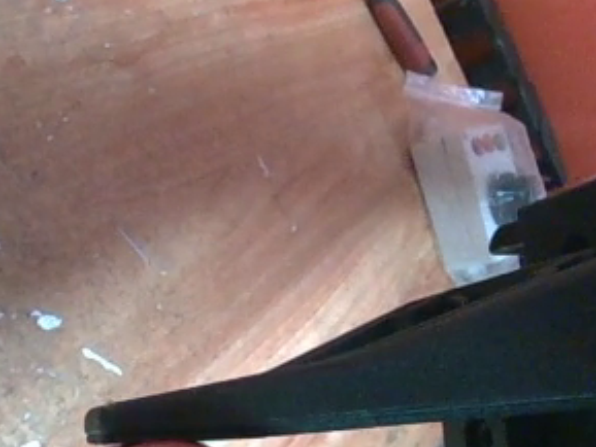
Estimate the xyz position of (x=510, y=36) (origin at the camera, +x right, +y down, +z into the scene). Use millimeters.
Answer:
(172, -154, 699)

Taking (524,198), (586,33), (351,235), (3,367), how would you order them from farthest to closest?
(586,33)
(524,198)
(351,235)
(3,367)

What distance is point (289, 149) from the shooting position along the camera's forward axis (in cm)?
42.2

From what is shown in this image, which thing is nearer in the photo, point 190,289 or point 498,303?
point 498,303

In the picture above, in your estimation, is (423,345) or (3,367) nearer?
(423,345)

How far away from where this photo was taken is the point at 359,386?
9.9 centimetres

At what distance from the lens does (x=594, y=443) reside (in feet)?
0.430

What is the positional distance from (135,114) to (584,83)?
1.548 feet

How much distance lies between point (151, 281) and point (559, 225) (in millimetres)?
192

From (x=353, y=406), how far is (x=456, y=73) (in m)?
0.562

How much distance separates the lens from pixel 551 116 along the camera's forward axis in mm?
717

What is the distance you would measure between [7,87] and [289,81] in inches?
7.43

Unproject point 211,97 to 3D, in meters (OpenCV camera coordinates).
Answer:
(-0.042, -0.060, 0.382)

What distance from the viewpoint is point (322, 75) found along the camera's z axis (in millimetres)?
473

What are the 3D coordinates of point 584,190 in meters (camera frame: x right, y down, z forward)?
(0.050, -0.006, 0.153)

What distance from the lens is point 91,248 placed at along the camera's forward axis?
29.6cm

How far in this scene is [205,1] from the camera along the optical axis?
15.73 inches

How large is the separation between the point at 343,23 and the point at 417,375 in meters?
0.434

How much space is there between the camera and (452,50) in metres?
0.638

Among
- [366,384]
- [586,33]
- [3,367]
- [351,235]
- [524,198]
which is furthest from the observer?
[586,33]

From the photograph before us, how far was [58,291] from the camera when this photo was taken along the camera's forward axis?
27.7 cm

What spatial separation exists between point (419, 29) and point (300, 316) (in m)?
0.295
